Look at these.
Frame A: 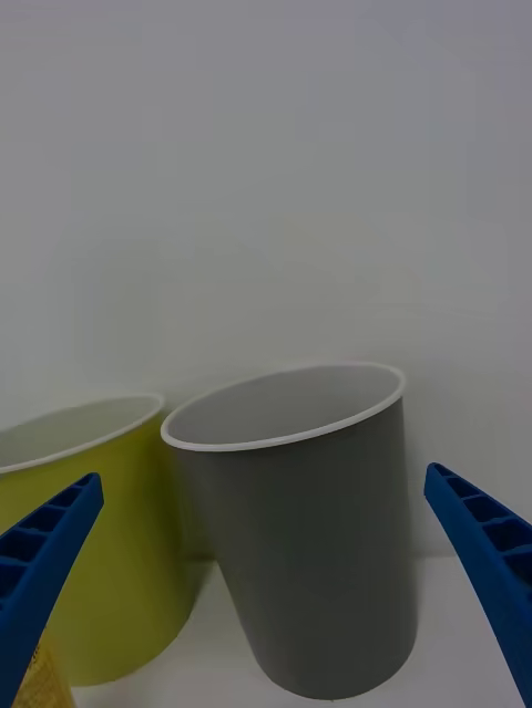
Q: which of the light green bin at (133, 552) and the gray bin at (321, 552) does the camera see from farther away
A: the light green bin
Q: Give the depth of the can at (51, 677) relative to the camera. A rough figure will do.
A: approx. 26 centimetres
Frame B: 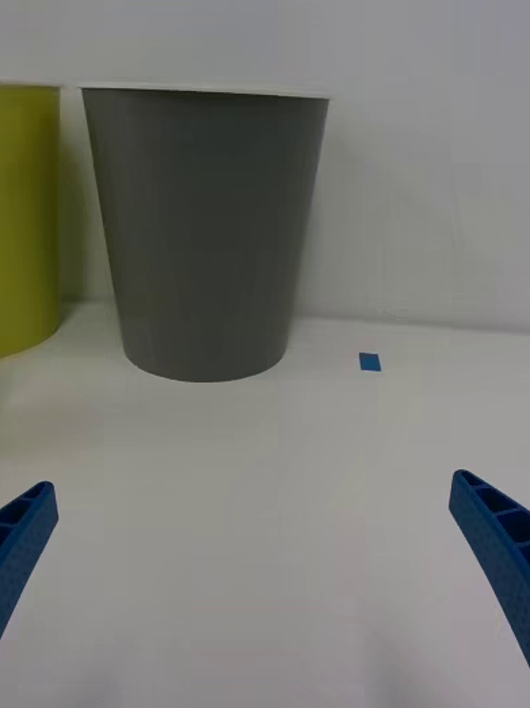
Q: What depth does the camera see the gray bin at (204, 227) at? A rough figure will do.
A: approx. 40 centimetres
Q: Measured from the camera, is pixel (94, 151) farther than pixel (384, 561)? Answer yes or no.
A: yes
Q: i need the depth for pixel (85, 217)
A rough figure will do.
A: approx. 58 centimetres
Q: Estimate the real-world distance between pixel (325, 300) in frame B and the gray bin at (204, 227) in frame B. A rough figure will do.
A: approx. 25 centimetres
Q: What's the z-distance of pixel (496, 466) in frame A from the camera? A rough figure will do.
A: approx. 45 centimetres
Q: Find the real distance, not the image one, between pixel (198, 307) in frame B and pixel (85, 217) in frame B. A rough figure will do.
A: approx. 24 centimetres
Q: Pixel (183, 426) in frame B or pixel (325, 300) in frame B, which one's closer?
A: pixel (183, 426) in frame B
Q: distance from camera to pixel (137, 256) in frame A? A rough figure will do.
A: approx. 49 centimetres
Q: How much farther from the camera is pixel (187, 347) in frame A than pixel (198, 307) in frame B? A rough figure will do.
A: 7 centimetres
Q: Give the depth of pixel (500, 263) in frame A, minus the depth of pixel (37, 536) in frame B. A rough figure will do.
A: 27 centimetres
